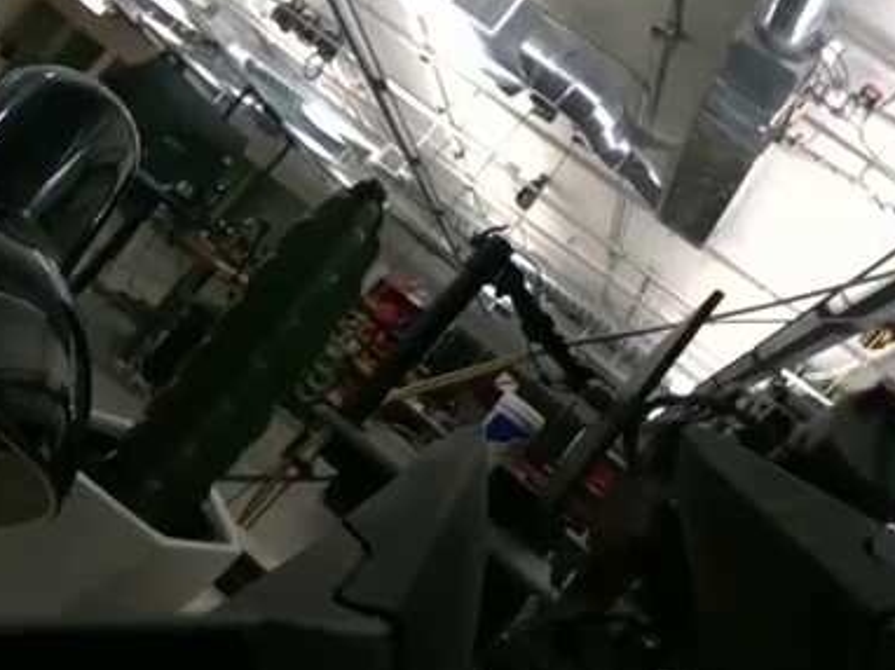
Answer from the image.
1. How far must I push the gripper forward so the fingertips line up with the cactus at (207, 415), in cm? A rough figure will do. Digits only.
30
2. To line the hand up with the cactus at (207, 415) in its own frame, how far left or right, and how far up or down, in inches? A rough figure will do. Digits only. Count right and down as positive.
[-7, 6]
